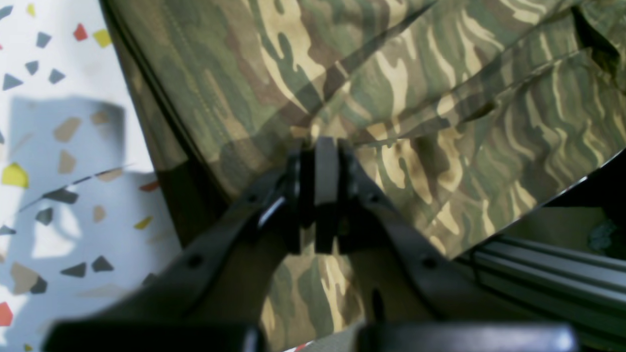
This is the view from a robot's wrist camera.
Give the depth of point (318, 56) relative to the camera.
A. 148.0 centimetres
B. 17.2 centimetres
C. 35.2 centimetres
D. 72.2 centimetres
B

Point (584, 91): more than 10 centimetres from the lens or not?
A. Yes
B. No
A

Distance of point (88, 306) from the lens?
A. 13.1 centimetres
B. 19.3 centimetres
A

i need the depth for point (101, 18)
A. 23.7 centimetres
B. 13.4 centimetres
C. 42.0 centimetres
B

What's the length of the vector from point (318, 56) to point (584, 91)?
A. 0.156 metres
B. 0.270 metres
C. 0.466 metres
B

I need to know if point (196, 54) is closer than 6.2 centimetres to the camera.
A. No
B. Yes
A

